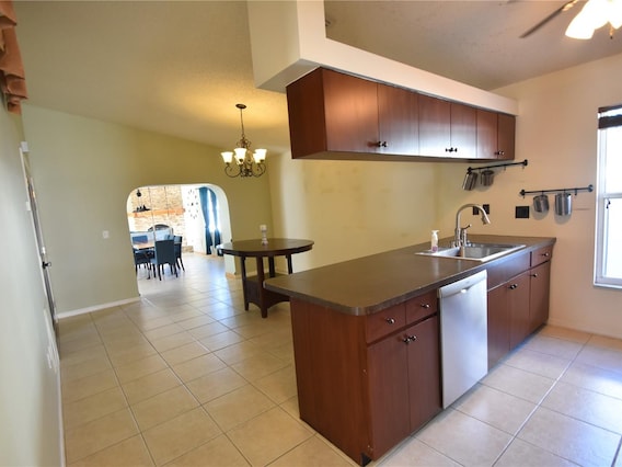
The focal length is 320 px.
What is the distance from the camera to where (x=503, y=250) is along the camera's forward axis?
2.65m

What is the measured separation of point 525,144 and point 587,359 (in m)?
1.95

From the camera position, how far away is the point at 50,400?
1911 mm

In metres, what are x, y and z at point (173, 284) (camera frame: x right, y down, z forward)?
(-2.66, 0.99, 6.27)

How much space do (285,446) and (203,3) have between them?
2791 mm

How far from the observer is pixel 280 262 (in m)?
6.55

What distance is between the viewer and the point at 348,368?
1.60m

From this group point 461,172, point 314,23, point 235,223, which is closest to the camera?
point 314,23

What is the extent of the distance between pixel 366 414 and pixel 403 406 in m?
0.25

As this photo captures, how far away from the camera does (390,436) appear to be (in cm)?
164

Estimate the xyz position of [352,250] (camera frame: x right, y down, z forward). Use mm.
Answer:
(624, 258, 4869)

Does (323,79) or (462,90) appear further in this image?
(462,90)

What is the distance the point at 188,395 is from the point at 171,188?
949 centimetres

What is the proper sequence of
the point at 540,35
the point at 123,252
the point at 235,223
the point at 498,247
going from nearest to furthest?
the point at 540,35
the point at 498,247
the point at 123,252
the point at 235,223

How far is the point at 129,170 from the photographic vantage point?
4.98 meters

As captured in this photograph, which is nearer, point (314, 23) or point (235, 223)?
point (314, 23)

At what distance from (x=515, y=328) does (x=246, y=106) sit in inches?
138

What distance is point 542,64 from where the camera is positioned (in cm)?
273

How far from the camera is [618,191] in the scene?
269 centimetres

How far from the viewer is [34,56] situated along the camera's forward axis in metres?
2.88

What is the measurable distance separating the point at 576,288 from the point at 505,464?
211 cm

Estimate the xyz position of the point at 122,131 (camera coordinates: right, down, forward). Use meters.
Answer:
(-2.85, -1.54, 4.89)

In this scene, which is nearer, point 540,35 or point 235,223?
point 540,35
